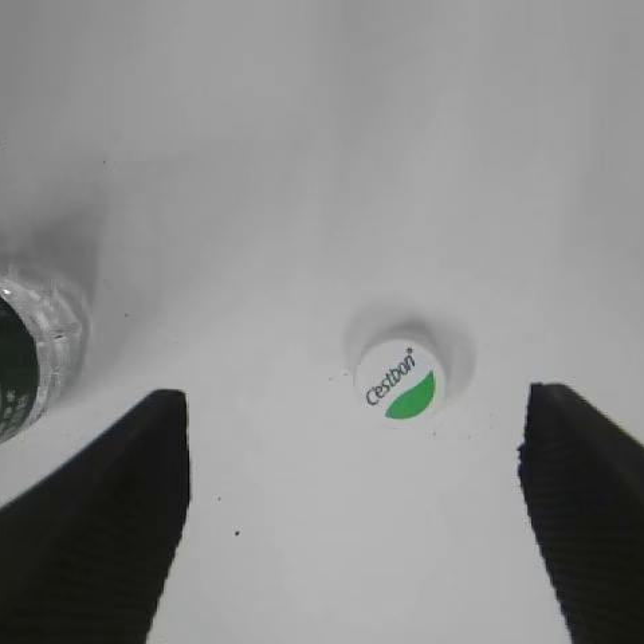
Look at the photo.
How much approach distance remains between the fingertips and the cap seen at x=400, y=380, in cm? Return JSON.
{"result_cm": 7.9}
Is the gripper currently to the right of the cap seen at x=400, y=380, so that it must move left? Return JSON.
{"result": false}
